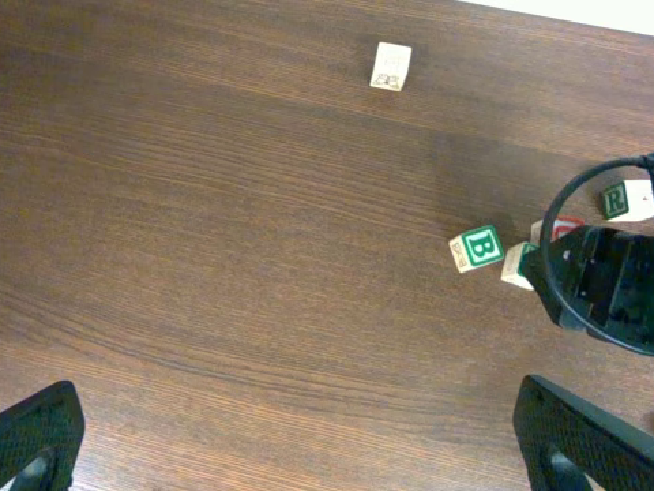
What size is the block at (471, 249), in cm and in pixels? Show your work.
True span ≈ 3.9 cm
Endpoints: (454, 256), (499, 240)
Apparent span = √((499 − 454)² + (256 − 240)²) = 48 px
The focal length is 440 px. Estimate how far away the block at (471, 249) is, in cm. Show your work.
Depth = focal length × true span / apparent span = 440 × 3.9 / 48 = 35.8 cm
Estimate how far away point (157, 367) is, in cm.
37.9
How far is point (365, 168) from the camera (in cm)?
41.7
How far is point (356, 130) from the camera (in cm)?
42.5
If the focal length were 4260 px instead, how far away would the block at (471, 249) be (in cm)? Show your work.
Depth = focal length × true span / apparent span = 4260 × 3.9 / 48 = 346.1 cm
